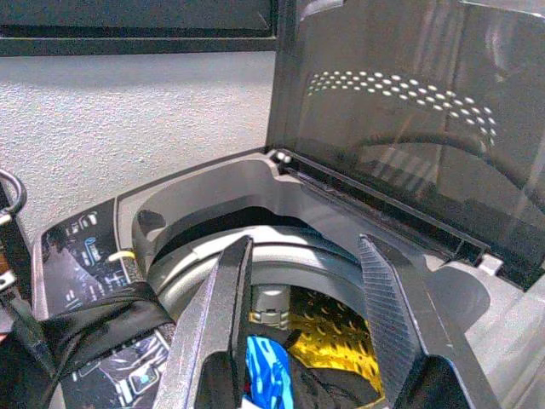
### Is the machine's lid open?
Yes, it's open.

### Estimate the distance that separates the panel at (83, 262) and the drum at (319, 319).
~47.2 centimeters.

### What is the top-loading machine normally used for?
Washing clothes.

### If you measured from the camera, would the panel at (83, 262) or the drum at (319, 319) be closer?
The panel.

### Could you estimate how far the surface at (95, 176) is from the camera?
~58.1 centimeters.

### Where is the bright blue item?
It is inside the washing machine's drum, between the gripper's fingers.

